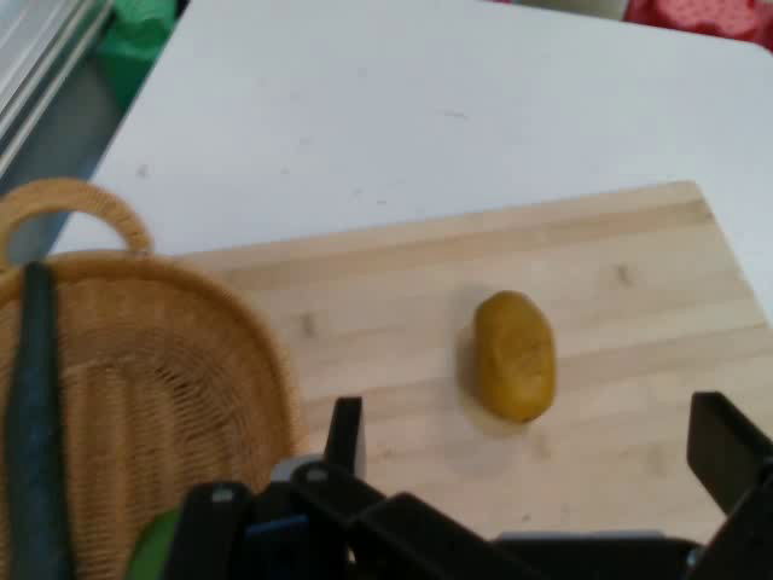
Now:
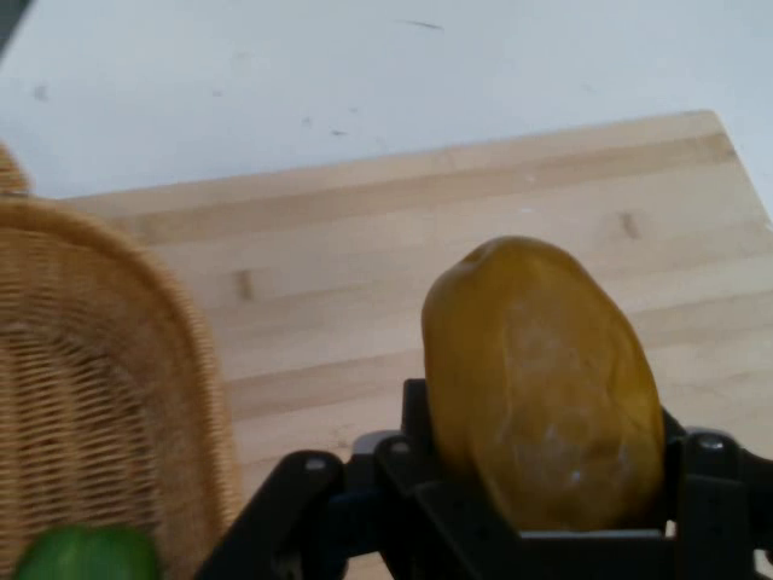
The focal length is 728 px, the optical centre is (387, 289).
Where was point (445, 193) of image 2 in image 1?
[470, 250]
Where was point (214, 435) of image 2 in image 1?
[294, 436]
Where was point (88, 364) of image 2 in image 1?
[185, 388]
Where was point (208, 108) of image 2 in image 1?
[274, 182]
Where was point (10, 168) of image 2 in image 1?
[139, 232]
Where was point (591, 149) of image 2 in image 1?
[591, 213]
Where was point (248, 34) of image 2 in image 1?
[306, 122]
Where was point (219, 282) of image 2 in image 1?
[287, 322]
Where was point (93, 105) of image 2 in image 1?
[182, 181]
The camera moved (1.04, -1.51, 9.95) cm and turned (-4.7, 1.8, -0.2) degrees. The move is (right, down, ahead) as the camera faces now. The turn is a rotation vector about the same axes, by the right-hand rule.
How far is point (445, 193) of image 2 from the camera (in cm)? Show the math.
Match in image 1: (470, 250)
Lens distortion: small
Corrected for the turn = (470, 250) rotated by (4.7, -1.8, 0.2) degrees = (448, 190)
Disparity in x = 448 - 445 = 3 px, too small to triangulate
Estimated depth: about 48.0 cm
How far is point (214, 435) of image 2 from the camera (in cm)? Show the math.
Match in image 1: (294, 436)
Lens distortion: small
Corrected for the turn = (294, 436) rotated by (4.7, -1.8, 0.2) degrees = (272, 375)
Disparity in y = 375 - 435 = -60 px
Pixels from centre = 375 - 289 = 86 px
Depth = (focal length * move down - pixels from centre * move ahead) / disparity = (728 * (-1.51) - 86 * 9.95) / (-60) = (-1099.28 - 855.7) / (-60) = -1954.98 / (-60) = 32.6 cm
